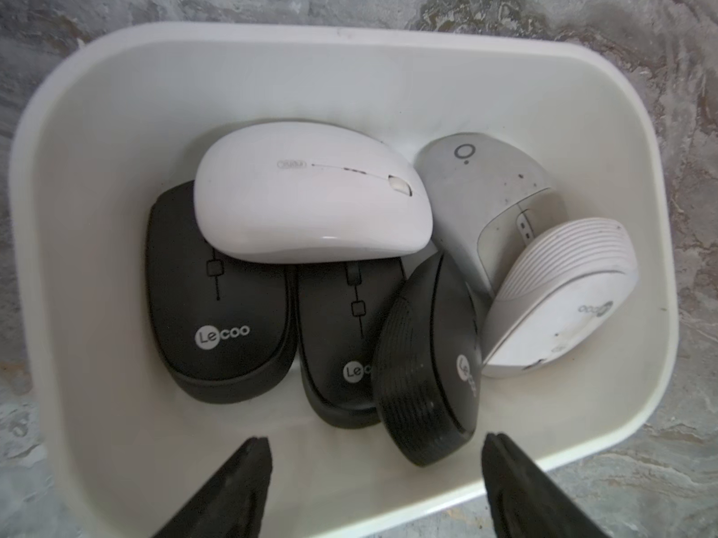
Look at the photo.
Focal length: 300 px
How far away from the viewer does the white storage box located at x=327, y=80 sit? Roughly is fine. Answer: Approx. 5 inches.
How far back from the lens is pixel x=455, y=313? Roughly is fine. Answer: Approx. 5 inches.
Estimate the real-world distance between the white storage box located at x=327, y=80 and pixel x=667, y=487. Roughly is fine. Answer: Approx. 14 inches.
